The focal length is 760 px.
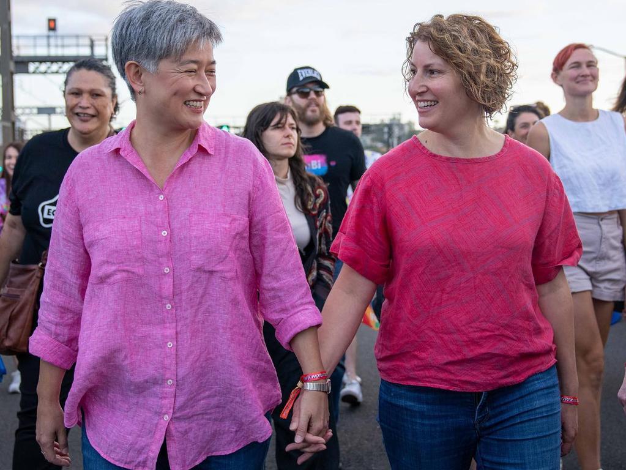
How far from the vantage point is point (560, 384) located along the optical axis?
8.72ft

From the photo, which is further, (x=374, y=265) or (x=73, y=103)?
(x=73, y=103)

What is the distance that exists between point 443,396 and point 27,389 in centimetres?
193

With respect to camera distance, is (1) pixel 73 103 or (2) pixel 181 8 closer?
(2) pixel 181 8

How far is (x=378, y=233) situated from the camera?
2.48 metres

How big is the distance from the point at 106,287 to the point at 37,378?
4.59 feet

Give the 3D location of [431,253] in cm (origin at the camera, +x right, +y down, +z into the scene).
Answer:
(37, 6, 236)

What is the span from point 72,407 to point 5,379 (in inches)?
204

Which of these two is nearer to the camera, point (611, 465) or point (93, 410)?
point (93, 410)

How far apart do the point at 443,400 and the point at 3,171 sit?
7463 millimetres

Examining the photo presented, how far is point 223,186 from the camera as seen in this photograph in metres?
2.24

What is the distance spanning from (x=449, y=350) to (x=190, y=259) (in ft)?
2.77

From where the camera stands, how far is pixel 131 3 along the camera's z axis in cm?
229

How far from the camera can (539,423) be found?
2389mm

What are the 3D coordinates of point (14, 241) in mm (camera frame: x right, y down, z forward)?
(-1414, 30, 3604)

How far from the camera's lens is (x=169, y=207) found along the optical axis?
2.19 metres

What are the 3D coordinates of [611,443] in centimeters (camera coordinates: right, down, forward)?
(188, 132, 480)

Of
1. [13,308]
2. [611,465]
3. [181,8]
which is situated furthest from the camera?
[611,465]

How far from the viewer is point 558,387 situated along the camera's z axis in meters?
2.51

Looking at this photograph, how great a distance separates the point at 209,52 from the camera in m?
2.26

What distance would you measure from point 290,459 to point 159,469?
5.14ft

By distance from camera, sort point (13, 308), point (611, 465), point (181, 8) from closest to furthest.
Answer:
point (181, 8), point (13, 308), point (611, 465)

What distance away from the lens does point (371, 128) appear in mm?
24344
